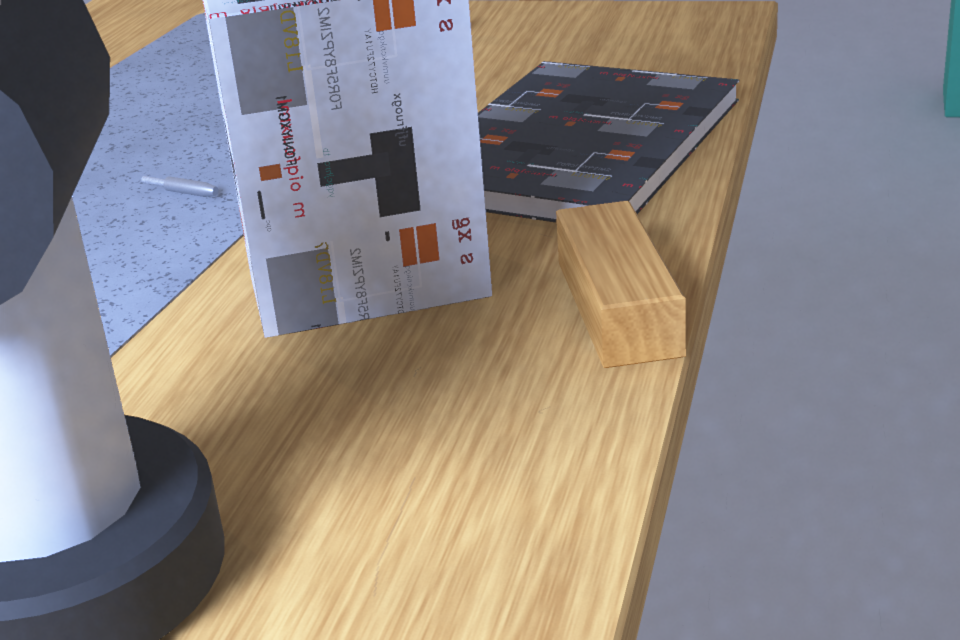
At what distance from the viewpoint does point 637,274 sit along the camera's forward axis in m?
0.58

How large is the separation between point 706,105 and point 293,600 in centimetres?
43.3

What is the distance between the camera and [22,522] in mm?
430

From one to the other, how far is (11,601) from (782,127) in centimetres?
257.5

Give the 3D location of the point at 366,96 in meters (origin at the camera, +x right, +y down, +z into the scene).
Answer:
(-0.047, -0.093, 0.578)

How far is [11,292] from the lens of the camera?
14.82 inches

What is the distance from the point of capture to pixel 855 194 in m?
2.54

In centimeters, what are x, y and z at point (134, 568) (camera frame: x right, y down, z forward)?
(-10.7, 7.7, 43.2)

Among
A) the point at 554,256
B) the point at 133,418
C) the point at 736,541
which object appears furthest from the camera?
the point at 736,541

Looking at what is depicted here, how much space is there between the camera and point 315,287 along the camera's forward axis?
0.61 m

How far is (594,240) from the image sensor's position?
0.61m

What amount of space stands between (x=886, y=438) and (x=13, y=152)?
1.66m

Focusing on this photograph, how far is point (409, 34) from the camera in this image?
570mm

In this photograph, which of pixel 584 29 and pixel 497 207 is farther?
pixel 584 29

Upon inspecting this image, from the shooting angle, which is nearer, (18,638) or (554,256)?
(18,638)

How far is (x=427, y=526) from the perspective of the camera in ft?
1.62

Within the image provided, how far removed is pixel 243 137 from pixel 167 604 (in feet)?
0.69

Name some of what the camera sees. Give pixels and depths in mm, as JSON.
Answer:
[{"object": "plug", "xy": [183, 186], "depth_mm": 758}, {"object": "block", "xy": [621, 285], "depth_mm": 575}]
